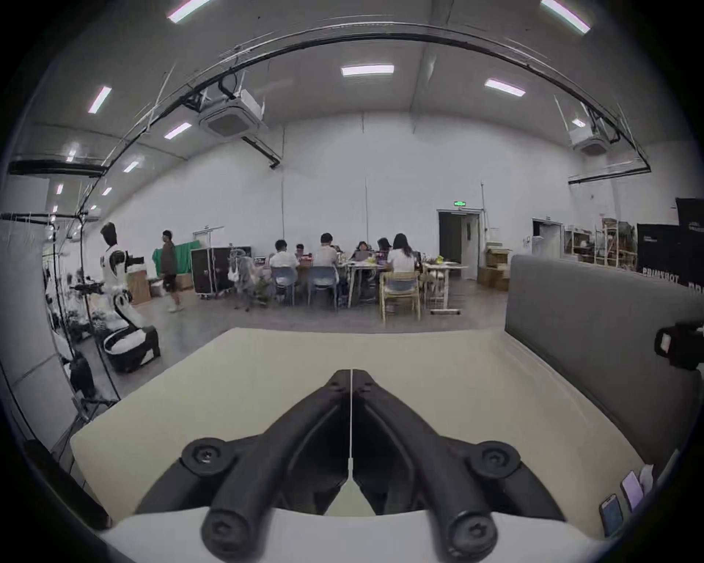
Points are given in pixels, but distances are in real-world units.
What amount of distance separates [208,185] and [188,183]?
4.330 ft

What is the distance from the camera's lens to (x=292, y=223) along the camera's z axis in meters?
6.017

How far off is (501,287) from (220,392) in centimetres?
577.9

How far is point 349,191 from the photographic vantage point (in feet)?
18.777

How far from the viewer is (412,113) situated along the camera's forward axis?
4826 millimetres

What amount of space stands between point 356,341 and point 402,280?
175.5cm

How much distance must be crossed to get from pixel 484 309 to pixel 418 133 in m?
5.519

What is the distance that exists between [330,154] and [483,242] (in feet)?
17.800

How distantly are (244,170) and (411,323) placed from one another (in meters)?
6.998

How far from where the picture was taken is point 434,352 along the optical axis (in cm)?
101.1

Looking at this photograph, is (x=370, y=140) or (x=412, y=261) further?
(x=370, y=140)

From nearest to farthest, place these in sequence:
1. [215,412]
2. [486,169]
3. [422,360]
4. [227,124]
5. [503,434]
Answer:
1. [503,434]
2. [215,412]
3. [422,360]
4. [227,124]
5. [486,169]

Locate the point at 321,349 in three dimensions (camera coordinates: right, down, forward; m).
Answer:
(-0.176, 0.375, 1.128)

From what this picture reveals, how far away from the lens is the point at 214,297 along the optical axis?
182.05 inches

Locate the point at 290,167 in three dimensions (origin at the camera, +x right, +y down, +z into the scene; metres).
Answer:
(-1.947, -3.621, 5.729)

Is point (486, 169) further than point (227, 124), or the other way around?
point (486, 169)

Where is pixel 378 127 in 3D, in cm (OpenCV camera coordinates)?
(82.9, -484.0, 528.7)

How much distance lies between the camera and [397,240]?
9.572ft

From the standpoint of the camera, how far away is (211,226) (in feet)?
20.579

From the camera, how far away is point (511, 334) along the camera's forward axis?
3.512ft

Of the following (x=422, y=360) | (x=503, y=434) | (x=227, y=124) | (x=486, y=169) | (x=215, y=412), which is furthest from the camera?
(x=486, y=169)

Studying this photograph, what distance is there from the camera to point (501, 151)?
4940 mm

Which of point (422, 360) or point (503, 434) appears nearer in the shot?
point (503, 434)
